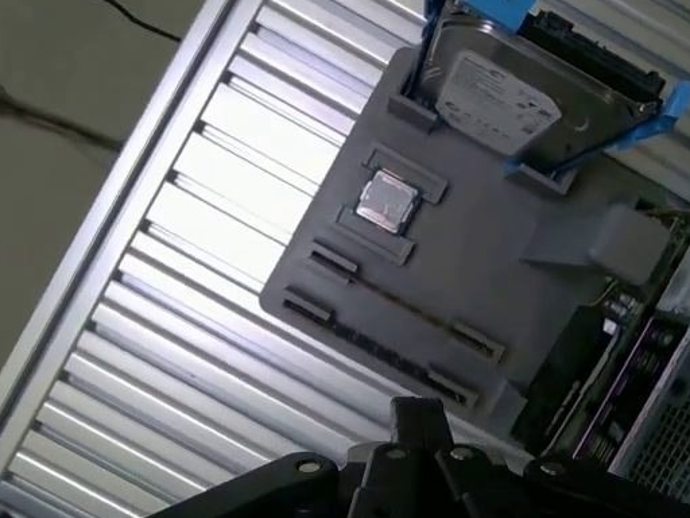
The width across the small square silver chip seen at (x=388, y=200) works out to 3.4cm.
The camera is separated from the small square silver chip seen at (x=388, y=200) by 35.0cm.
